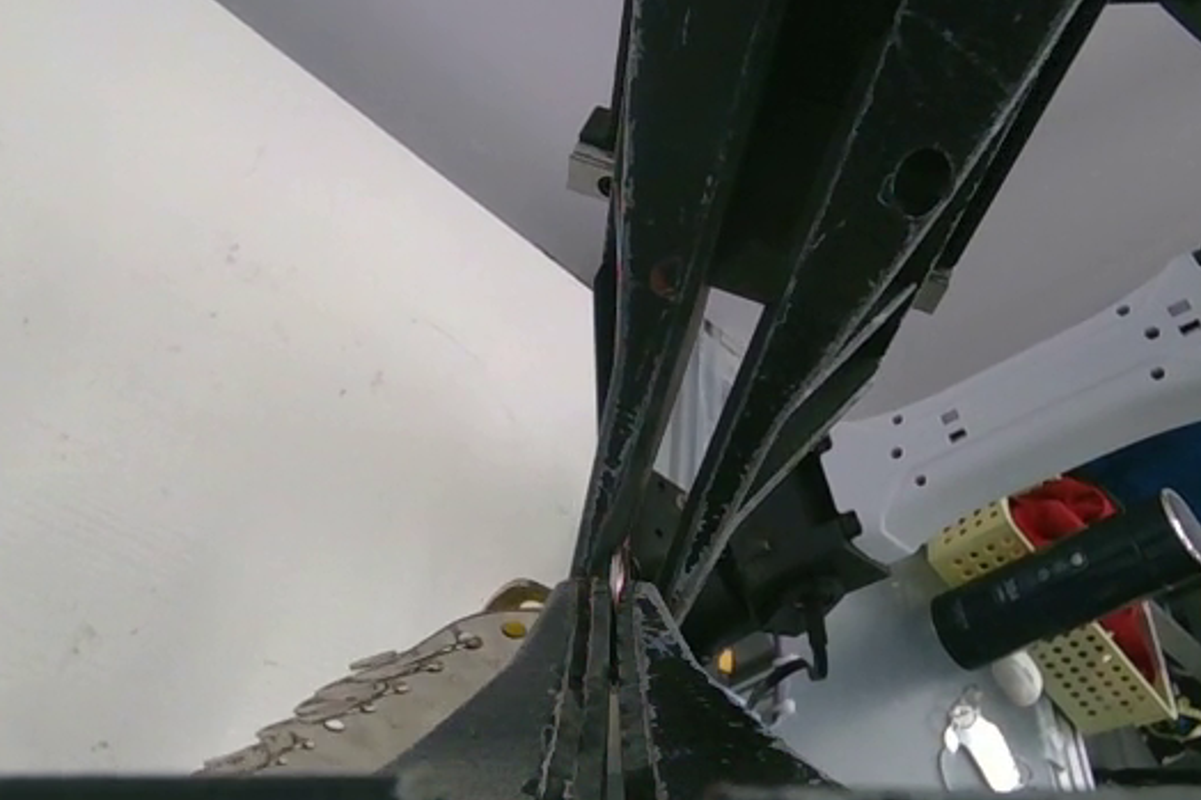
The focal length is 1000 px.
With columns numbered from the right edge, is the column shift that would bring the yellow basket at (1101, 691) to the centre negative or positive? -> positive
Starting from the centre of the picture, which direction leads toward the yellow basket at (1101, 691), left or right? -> right
